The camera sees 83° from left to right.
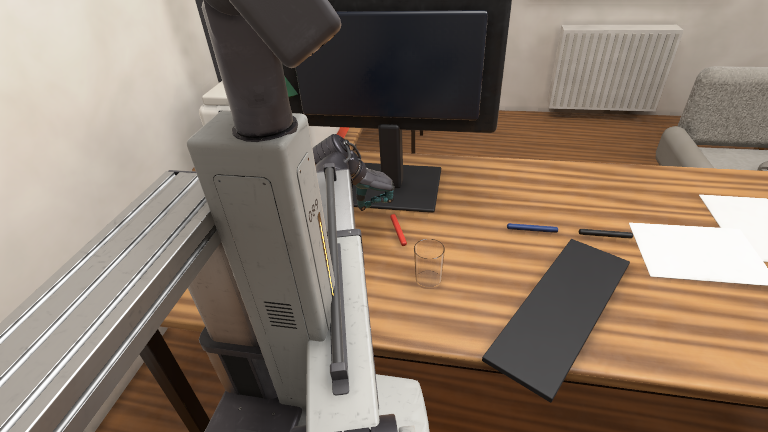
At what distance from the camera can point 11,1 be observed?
1159 mm

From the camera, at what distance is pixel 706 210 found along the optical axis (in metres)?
1.18

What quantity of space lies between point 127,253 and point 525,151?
281.1 cm

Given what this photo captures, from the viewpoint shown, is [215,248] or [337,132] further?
[337,132]

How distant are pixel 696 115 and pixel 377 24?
1.66 m

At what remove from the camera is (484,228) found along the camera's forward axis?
116.9 centimetres

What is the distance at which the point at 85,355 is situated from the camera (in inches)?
13.88

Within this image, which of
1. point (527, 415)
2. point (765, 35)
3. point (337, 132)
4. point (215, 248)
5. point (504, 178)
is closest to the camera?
point (215, 248)

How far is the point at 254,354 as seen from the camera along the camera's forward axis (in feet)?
2.23

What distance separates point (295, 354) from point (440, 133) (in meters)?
2.74

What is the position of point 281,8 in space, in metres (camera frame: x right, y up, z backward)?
(-0.072, 0.147, -0.309)

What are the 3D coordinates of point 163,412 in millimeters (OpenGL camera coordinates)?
(-801, -713, -1586)

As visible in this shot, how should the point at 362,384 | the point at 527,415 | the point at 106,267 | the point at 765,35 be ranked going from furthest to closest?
the point at 765,35 → the point at 527,415 → the point at 362,384 → the point at 106,267

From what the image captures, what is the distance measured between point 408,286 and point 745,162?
176.3cm

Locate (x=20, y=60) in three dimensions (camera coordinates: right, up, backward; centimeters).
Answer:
(-99.3, 42.5, -119.4)

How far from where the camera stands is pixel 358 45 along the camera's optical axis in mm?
1069

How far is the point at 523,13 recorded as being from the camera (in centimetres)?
302.9

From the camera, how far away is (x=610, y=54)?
9.618 ft

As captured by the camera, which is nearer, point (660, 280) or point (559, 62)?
point (660, 280)

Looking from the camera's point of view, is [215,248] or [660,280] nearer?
[215,248]

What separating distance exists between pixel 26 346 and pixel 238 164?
23.6cm

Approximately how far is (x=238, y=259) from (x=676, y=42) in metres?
3.28

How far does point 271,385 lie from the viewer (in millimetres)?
740
